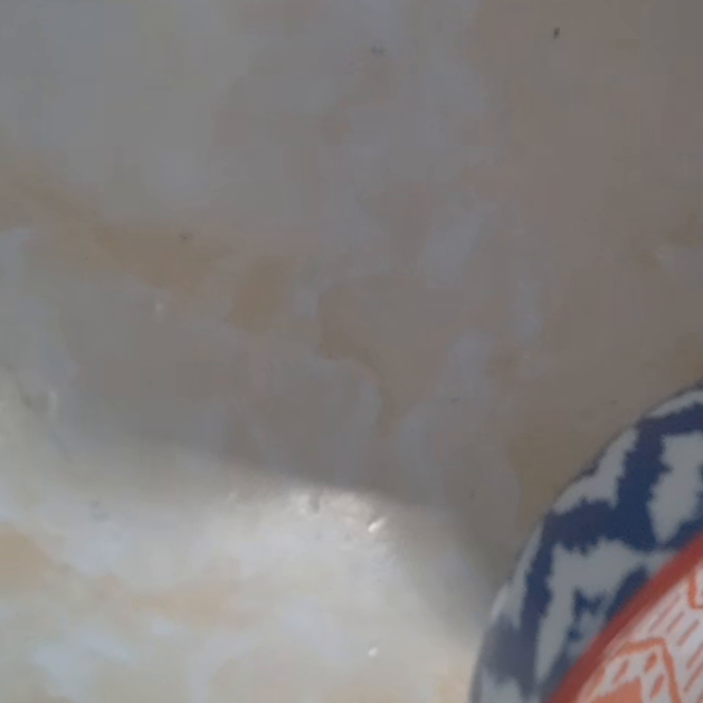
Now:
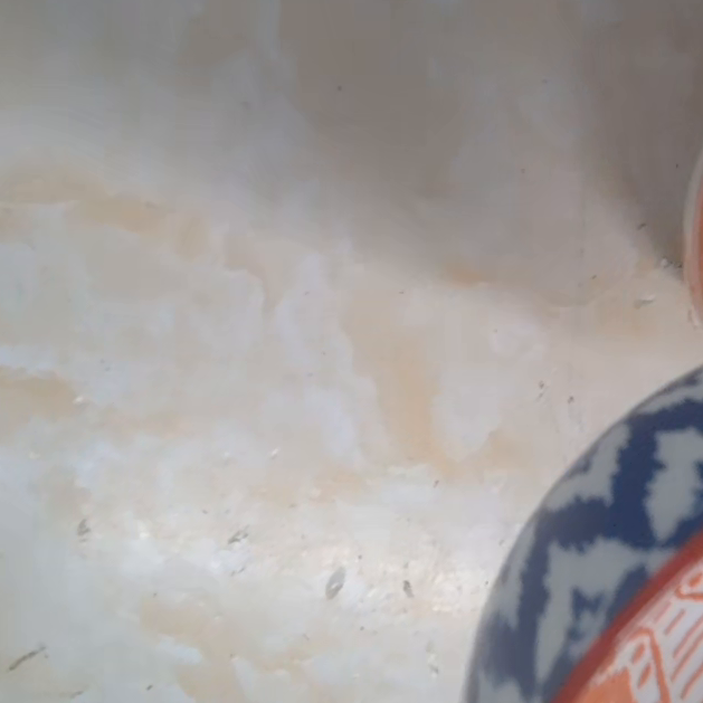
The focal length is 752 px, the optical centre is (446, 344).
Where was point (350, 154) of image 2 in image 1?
[558, 161]
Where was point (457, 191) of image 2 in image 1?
out of view
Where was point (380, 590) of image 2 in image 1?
out of view
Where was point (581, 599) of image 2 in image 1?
on the gripper
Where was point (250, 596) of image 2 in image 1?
out of view
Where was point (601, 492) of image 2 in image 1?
on the gripper
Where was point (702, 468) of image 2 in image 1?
on the gripper
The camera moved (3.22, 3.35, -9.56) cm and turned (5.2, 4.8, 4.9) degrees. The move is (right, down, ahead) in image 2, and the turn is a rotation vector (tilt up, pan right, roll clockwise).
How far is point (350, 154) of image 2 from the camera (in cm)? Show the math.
In image 1: (558, 161)
Lens distortion: small, but non-square pixels can throw off triangulation
Depth by eye ≈ 21.0 cm
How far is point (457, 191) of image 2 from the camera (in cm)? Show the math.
In image 1: out of view, so can't triangulate
Depth by eye ≈ 22.3 cm
